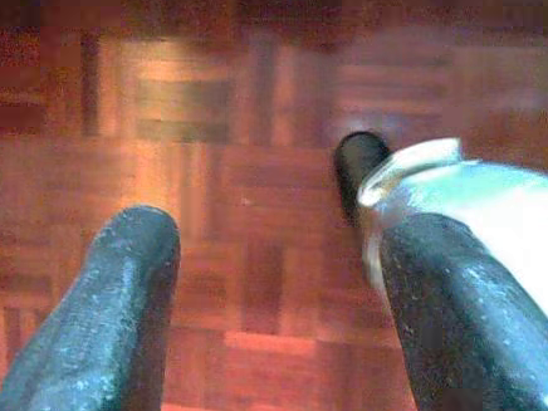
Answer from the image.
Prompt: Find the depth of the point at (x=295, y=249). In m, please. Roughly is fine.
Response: 0.68 m

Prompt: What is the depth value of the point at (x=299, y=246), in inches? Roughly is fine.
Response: 27 in

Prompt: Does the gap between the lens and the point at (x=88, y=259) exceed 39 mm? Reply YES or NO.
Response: YES

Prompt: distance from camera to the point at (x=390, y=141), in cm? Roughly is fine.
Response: 65 cm

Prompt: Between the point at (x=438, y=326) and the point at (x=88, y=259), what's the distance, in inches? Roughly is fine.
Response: 2 in

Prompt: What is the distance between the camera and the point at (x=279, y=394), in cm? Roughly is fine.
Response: 73 cm

